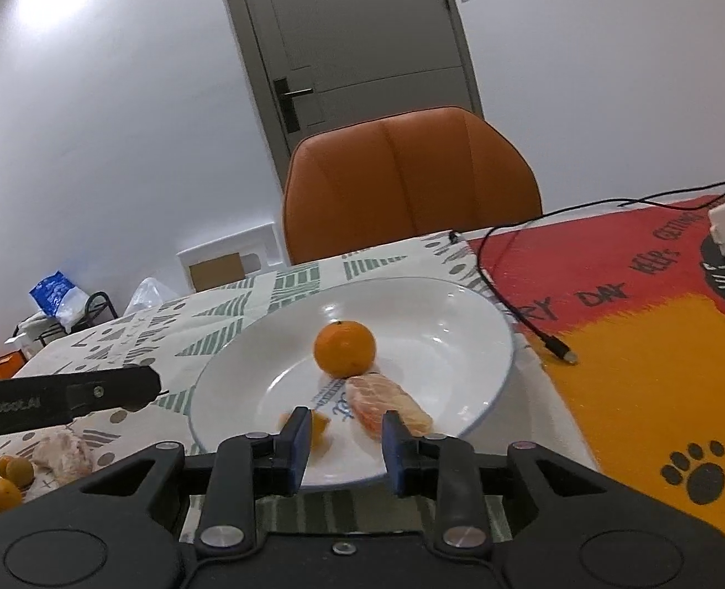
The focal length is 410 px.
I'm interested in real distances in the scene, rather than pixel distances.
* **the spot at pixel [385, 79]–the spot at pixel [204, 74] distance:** 0.74 m.
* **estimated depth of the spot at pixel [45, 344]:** 1.74 m.
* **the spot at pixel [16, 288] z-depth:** 1.71 m.
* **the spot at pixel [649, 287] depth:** 0.31 m.
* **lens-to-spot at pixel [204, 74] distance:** 1.44 m.
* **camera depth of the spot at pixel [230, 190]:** 1.65 m.
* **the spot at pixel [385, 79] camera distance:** 1.50 m.
